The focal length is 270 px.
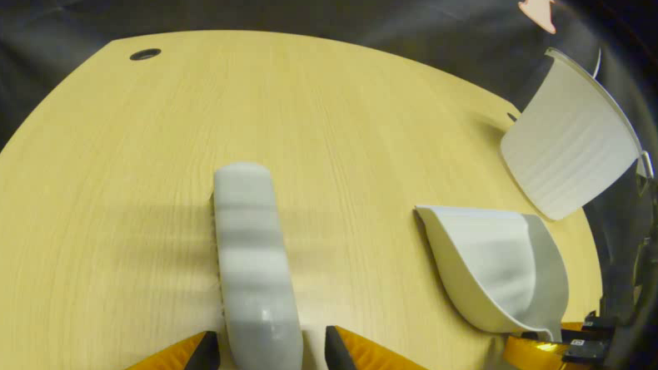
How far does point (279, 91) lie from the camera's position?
1.109 ft

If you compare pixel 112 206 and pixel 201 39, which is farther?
pixel 201 39

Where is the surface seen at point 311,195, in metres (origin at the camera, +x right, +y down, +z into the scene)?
(-0.015, 0.011, 0.238)

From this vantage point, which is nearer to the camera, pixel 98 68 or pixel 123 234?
pixel 123 234

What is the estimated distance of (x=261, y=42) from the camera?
0.441m

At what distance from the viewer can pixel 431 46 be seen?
536mm

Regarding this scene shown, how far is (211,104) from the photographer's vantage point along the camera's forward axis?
0.942 feet

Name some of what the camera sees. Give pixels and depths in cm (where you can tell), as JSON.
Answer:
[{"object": "pale yellow wood-grain desk", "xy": [112, 187], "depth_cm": 18.0}, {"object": "light grey broom", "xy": [249, 245]}]

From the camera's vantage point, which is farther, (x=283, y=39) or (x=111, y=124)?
(x=283, y=39)

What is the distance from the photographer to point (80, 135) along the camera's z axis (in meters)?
0.203

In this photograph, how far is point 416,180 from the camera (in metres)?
0.300

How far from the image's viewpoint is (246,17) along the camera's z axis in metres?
0.439

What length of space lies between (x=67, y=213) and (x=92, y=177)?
0.158ft

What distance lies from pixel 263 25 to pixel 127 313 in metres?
0.604

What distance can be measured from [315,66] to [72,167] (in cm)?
39.2

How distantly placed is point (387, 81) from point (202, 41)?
355 mm

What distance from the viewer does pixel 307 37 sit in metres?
0.507

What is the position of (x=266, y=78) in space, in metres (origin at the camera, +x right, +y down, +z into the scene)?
(-0.081, -0.179, 0.355)
